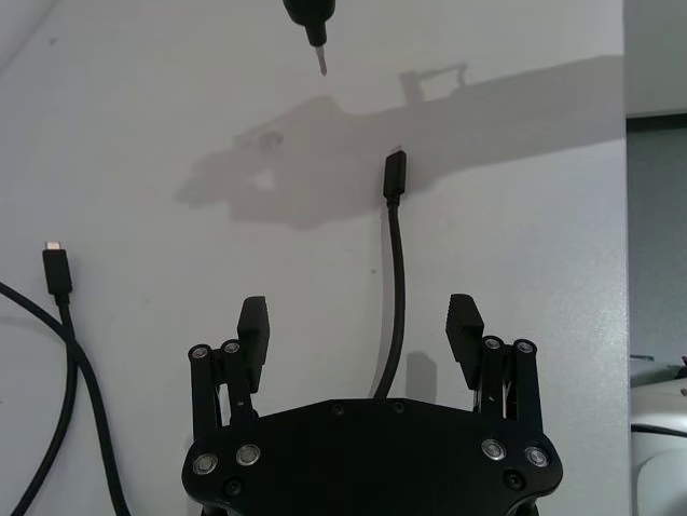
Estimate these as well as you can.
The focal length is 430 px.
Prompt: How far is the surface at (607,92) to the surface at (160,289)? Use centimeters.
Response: 31.3 centimeters.

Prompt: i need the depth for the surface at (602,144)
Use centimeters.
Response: 25.5 centimeters.

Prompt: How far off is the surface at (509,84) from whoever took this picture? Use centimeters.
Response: 29.6 centimeters.

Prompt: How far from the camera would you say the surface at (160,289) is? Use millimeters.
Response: 260 millimeters.

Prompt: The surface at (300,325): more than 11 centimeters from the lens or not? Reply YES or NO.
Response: YES.

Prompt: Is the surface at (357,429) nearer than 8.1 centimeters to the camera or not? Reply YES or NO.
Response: NO.

